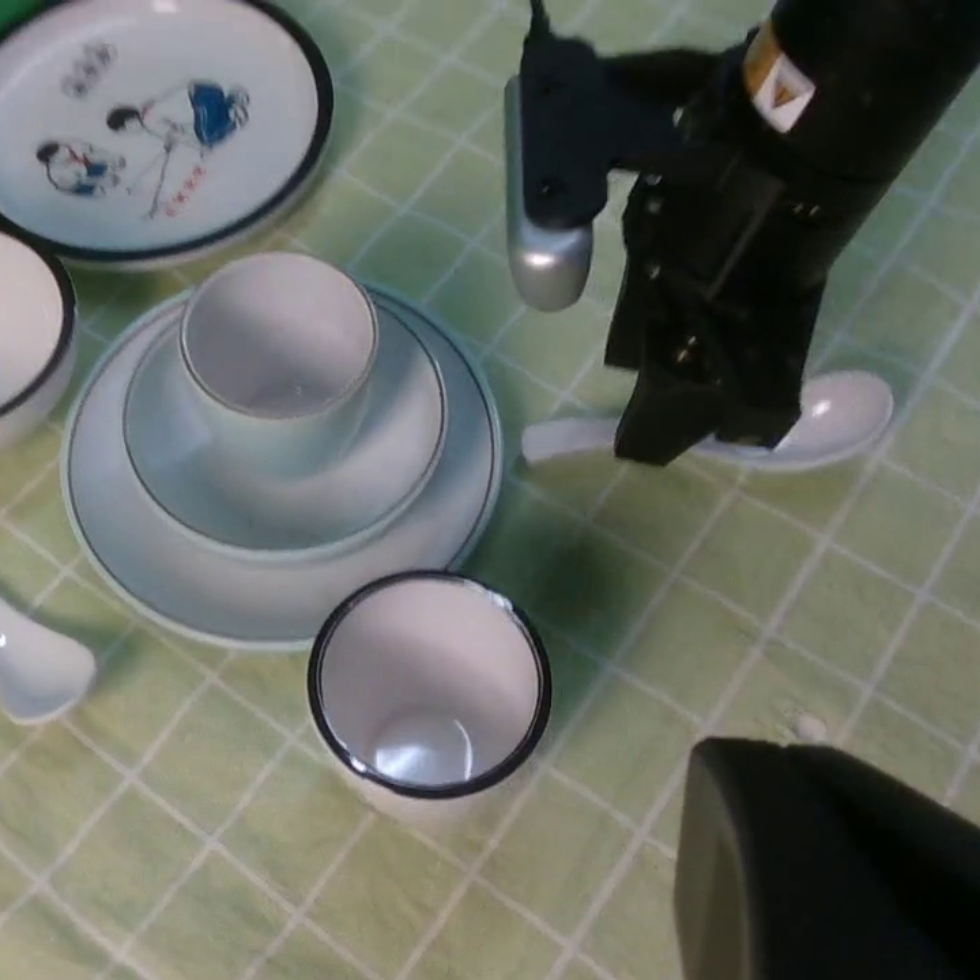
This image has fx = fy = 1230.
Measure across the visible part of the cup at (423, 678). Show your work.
Actual span ≈ 8.0 cm
Opposite edges: (365, 585), (497, 796)
Span in pixels = √((497 − 365)² + (796 − 585)²) = 249 px
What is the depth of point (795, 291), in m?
0.388
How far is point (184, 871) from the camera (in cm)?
43.6
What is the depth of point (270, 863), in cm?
43.7
